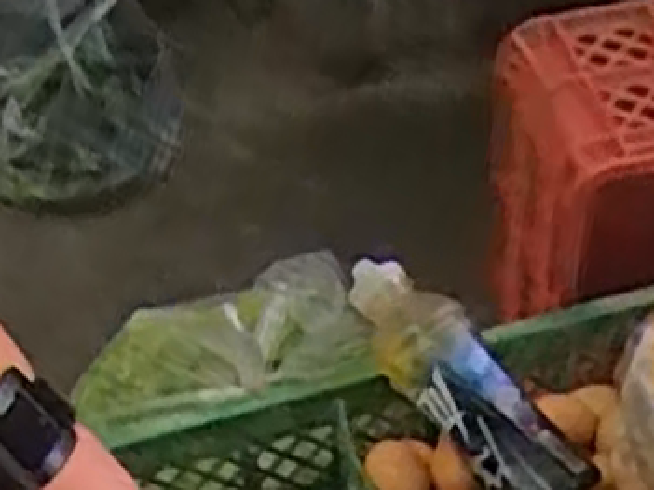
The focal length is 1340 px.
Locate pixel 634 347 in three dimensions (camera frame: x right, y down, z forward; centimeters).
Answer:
(19.1, 6.4, 84.6)

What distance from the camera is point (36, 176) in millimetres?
1783

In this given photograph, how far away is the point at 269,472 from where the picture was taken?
37.72 inches

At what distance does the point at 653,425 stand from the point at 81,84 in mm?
1140

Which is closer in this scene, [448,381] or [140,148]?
[448,381]

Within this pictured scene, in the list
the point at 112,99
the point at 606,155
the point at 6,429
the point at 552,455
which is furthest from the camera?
the point at 112,99

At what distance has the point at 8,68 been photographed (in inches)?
70.97

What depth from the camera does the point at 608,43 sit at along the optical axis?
102.1cm

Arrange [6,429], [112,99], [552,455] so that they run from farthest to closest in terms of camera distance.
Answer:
[112,99], [552,455], [6,429]

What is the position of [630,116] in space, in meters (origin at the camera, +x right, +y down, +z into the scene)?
(0.221, -0.093, 0.999)

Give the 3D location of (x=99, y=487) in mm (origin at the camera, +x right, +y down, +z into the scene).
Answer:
(-79, 85, 461)

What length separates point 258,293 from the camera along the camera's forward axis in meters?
1.312

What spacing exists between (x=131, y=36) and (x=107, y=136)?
0.523ft

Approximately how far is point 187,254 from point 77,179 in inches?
7.70

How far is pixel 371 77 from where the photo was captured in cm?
202.3

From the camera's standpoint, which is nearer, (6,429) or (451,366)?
(6,429)

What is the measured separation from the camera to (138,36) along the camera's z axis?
186.7 centimetres

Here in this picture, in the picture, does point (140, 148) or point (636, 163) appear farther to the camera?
point (140, 148)

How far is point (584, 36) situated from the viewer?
103.7 cm

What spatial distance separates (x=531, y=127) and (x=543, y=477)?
26.4cm

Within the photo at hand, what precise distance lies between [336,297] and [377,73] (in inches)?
32.06

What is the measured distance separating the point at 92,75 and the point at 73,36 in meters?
0.056
